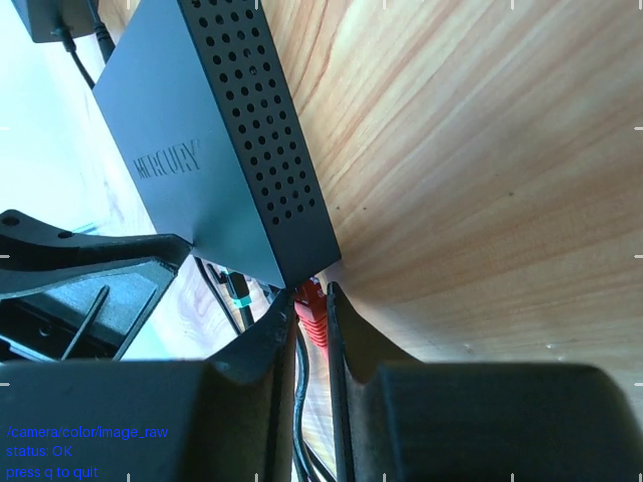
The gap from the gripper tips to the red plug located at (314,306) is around 0.007m.
